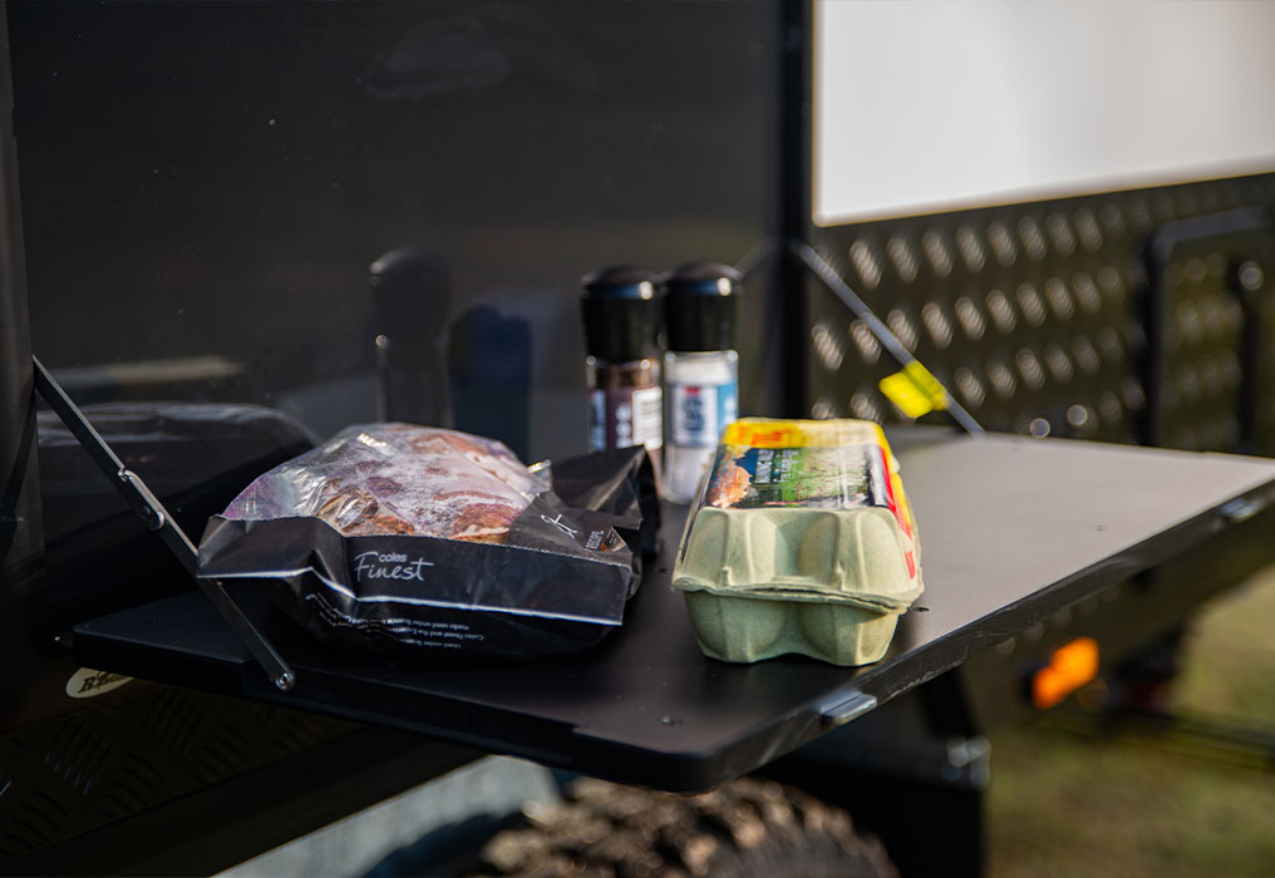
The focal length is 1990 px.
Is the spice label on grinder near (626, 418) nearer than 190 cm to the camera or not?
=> yes
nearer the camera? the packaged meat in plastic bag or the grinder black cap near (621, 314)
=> the packaged meat in plastic bag
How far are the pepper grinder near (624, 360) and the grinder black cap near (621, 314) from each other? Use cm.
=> around 2.7 cm
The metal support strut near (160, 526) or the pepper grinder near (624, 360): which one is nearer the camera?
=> the metal support strut
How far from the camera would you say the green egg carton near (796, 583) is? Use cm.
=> around 87.7 cm
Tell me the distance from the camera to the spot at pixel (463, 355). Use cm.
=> around 122.5 cm
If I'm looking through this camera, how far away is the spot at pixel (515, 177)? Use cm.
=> around 124.4 cm
